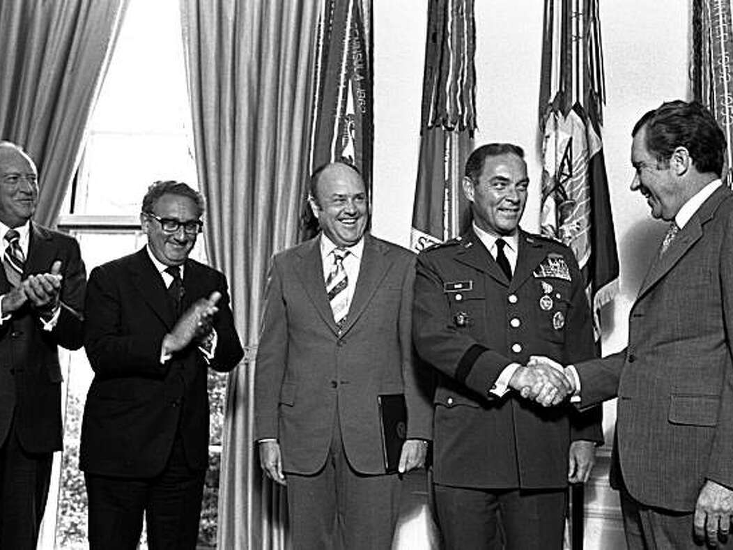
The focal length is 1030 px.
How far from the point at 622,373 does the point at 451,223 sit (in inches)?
56.2

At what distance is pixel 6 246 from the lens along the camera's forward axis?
342 centimetres

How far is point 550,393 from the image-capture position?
9.44ft

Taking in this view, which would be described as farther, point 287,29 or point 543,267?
point 287,29

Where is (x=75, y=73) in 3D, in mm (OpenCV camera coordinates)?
(-1286, -890, 4559)

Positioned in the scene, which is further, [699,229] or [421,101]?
[421,101]

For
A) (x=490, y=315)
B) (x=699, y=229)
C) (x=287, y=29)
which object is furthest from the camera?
(x=287, y=29)

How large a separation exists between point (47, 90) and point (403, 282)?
6.91ft

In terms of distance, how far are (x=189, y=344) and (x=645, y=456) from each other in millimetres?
1481

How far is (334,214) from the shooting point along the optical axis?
10.9 feet

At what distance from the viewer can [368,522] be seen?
3141 mm

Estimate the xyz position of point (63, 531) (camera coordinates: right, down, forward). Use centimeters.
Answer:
(-133, 113, 454)

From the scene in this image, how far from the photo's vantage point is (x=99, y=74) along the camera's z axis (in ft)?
15.0

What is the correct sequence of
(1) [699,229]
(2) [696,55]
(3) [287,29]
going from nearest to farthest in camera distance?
(1) [699,229]
(2) [696,55]
(3) [287,29]

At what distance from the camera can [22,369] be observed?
331 centimetres

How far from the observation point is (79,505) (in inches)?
179

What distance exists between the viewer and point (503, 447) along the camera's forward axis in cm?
294

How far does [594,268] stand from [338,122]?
45.1 inches

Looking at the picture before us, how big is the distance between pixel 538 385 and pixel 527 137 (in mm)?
1572

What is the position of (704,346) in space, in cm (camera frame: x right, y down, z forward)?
(80, 17, 241)

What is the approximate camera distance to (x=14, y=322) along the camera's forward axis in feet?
10.9

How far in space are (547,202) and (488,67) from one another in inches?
33.1
